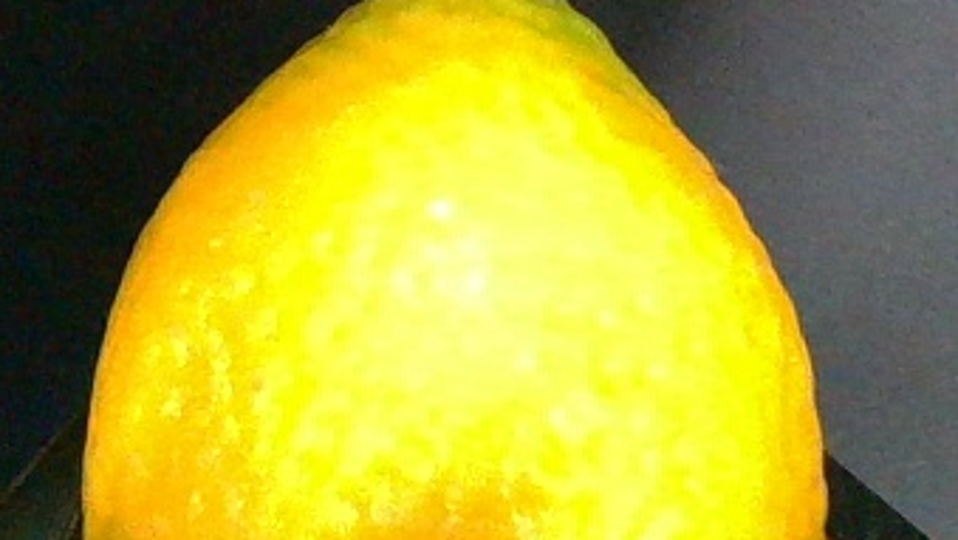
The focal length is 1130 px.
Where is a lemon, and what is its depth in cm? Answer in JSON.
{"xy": [445, 448], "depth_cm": 6.6}
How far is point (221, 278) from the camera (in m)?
0.07
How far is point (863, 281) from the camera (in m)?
0.16
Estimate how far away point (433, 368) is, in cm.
6.6
